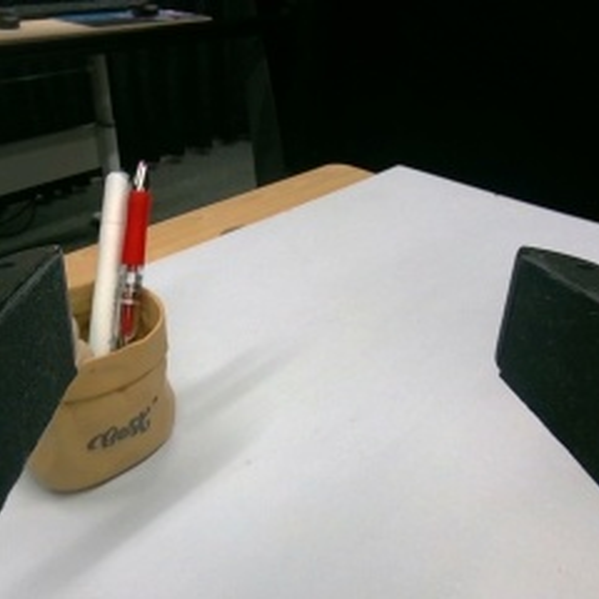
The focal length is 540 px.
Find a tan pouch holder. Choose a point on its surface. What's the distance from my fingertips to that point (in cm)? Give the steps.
Where the fingertips would meet: pixel (294, 309), depth ≈ 11.2 cm
Tan pouch holder: pixel (108, 430), depth ≈ 25.0 cm
Ahead = object depth - fingertip depth = 25.0 - 11.2 = 13.8 cm
Right of the fingertips ≈ -7.3 cm
Down from the fingertips ≈ 5.8 cm
Straight-line distance = sqrt(ahead^2 + right^2 + down^2) = sqrt(13.8^2 + (-7.3)^2 + 5.8^2) = 16.7 cm
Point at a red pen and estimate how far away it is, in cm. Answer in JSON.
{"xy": [138, 210], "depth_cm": 27.2}
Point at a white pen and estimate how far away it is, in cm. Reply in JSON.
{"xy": [116, 180], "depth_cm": 27.6}
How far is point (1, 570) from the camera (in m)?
0.232
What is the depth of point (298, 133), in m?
1.508
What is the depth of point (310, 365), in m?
0.349
